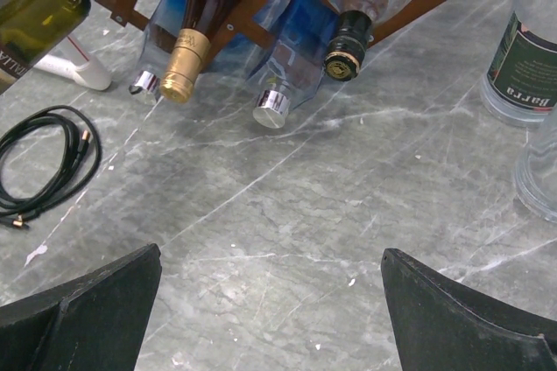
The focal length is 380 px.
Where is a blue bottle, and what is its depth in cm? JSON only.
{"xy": [285, 76], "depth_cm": 36.8}
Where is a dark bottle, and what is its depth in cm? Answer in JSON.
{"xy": [206, 19], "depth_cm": 35.3}
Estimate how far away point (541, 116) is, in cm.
37.5
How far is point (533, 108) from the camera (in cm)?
36.5
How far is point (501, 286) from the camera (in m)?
0.34
